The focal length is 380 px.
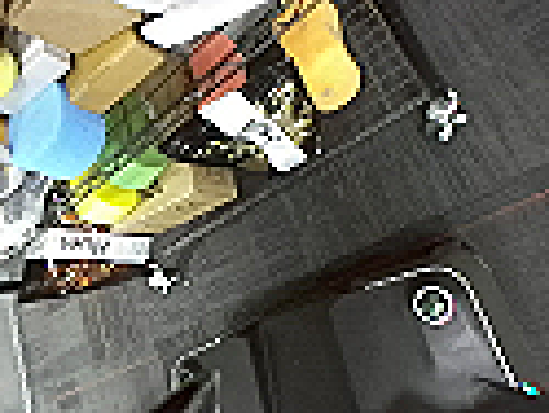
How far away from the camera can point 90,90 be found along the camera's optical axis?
18.63 inches

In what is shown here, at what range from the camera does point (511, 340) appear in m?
0.529

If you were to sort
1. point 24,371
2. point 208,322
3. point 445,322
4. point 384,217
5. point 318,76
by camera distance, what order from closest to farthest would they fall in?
1. point 445,322
2. point 318,76
3. point 384,217
4. point 208,322
5. point 24,371

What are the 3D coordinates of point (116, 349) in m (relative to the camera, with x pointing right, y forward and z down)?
(-0.570, 1.391, 0.516)

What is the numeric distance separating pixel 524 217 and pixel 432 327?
14.00 inches

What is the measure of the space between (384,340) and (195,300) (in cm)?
74.5

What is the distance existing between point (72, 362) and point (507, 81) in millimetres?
1722

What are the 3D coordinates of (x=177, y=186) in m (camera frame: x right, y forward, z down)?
(-0.187, 0.750, -0.038)

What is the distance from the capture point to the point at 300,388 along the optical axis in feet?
2.273

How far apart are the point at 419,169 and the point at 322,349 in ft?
1.480

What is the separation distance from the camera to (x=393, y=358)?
579 millimetres

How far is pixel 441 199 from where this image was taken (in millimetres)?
827

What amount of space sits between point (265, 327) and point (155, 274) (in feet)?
1.742

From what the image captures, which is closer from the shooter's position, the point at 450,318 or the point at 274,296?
the point at 450,318

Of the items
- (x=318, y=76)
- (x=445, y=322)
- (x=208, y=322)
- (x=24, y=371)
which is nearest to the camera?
(x=445, y=322)

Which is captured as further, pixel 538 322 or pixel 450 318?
pixel 538 322

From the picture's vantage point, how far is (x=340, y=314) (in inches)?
25.21

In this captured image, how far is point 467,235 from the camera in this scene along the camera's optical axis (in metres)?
0.796

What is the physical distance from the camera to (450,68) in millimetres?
836

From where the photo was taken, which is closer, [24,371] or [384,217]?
[384,217]

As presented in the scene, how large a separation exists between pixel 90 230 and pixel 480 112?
0.889 m

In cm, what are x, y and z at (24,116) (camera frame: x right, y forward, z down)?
(-32.2, 50.1, -11.6)

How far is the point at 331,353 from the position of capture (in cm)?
67.4
